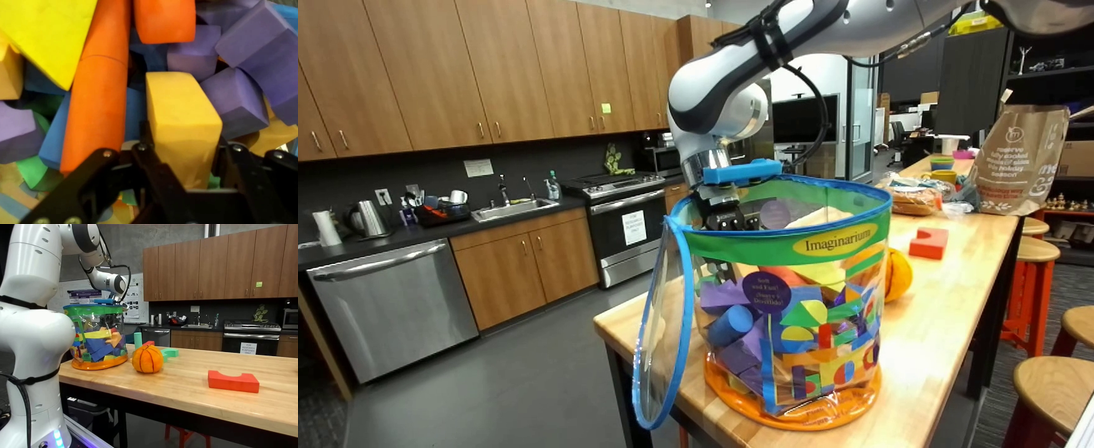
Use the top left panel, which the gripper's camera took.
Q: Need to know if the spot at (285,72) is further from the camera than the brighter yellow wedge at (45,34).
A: Yes.
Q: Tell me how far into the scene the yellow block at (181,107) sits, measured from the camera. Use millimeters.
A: Approx. 143 millimeters.
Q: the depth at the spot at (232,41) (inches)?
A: Approx. 6.5 inches.
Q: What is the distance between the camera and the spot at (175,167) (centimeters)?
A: Approx. 13.9 centimeters.
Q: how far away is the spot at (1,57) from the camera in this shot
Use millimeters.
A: Approx. 136 millimeters.
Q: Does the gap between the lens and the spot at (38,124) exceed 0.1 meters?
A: Yes.
